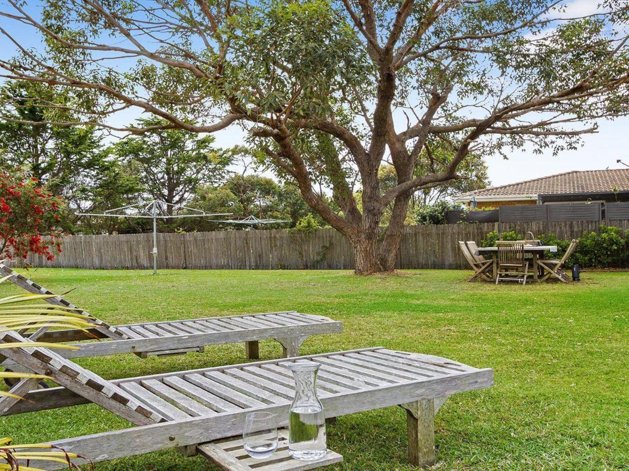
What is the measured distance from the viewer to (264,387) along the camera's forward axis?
127 inches

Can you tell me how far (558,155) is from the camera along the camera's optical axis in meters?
16.9

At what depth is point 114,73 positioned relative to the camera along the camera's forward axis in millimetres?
13500

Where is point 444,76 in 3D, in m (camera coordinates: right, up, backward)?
(3.80, 4.66, -16.88)

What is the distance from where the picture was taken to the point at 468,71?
1642 centimetres

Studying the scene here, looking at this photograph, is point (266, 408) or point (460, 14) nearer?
point (266, 408)

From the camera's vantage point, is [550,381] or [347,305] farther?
[347,305]

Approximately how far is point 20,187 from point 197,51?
532cm

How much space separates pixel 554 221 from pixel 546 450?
52.2 feet

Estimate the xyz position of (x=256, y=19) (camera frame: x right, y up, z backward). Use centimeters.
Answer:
(-98, 364, -973)

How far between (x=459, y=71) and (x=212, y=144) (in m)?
22.5

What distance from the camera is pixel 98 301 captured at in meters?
10.7

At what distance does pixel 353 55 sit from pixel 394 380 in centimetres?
765

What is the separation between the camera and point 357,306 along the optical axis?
9.18m

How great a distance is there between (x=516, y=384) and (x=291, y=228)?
57.3 feet

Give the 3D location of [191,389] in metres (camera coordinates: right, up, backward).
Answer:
(-0.67, -0.84, -3.16)

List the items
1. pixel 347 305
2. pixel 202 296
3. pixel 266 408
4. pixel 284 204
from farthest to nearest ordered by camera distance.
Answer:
1. pixel 284 204
2. pixel 202 296
3. pixel 347 305
4. pixel 266 408

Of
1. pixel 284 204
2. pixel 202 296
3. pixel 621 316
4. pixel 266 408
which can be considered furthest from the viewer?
pixel 284 204

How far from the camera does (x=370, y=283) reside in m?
13.2

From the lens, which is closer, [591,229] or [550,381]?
[550,381]

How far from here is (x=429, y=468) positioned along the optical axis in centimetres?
308

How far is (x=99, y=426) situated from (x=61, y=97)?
11728 mm

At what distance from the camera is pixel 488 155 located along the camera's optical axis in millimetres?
18281
